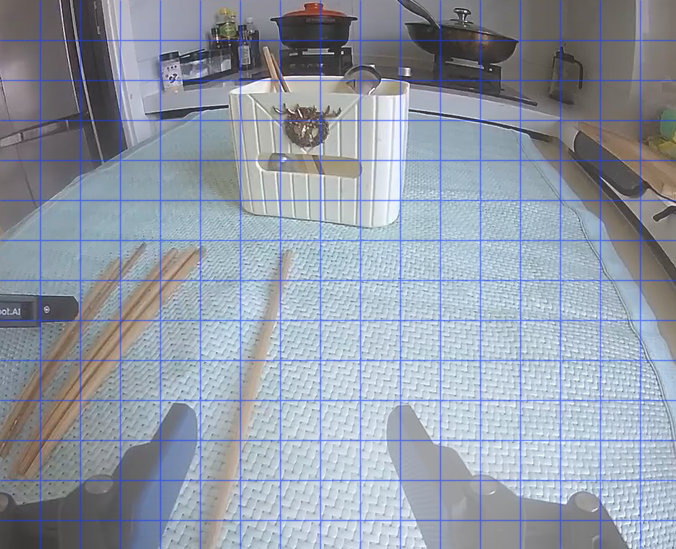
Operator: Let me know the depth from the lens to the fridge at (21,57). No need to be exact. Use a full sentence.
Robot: The camera is separated from the fridge at (21,57) by 71cm.
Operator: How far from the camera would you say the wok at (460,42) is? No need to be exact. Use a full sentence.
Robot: Looking through the camera, the wok at (460,42) is about 79cm away.
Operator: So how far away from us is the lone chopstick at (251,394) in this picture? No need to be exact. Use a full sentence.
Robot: Seen from the camera, the lone chopstick at (251,394) lies at a depth of 20cm.
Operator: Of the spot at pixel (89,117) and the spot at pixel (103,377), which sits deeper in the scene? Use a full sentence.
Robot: Ranking the spot at pixel (89,117) and the spot at pixel (103,377) by depth, the farther comes out as the spot at pixel (89,117).
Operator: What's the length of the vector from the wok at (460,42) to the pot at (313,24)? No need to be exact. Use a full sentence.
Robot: Between the wok at (460,42) and the pot at (313,24), the distance is 39cm.
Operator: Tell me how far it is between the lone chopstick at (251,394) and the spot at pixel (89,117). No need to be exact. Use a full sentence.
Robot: A string stretched from the lone chopstick at (251,394) to the spot at pixel (89,117) would measure 103cm.
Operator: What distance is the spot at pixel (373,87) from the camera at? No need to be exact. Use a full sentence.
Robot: From the look of it, the spot at pixel (373,87) is 38cm from the camera.
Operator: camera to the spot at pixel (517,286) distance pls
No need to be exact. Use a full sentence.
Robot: The picture puts the spot at pixel (517,286) at a depth of 29cm.
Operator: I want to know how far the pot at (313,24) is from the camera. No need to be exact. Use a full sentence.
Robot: The camera is separated from the pot at (313,24) by 88cm.
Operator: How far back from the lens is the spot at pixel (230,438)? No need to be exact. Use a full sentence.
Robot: In this image, the depth of the spot at pixel (230,438) is roughly 18cm.
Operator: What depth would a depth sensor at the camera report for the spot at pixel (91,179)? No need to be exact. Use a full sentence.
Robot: The spot at pixel (91,179) has a depth from the camera of 50cm.
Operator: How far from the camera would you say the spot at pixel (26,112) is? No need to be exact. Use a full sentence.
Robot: The spot at pixel (26,112) lies at roughly 83cm from the camera.
